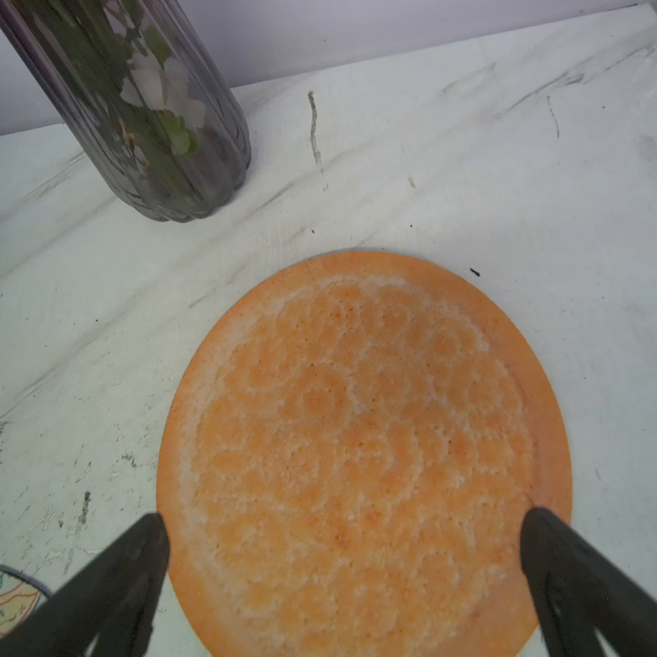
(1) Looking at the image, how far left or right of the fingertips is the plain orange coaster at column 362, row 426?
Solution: 1.0cm right
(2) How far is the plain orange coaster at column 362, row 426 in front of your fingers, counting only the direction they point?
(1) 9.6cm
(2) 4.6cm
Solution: (1)
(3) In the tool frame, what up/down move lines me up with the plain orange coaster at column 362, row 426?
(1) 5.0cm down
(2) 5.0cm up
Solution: (1)
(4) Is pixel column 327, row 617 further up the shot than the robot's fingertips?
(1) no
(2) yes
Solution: (1)
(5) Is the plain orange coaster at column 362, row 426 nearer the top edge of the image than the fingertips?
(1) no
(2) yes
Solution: (2)
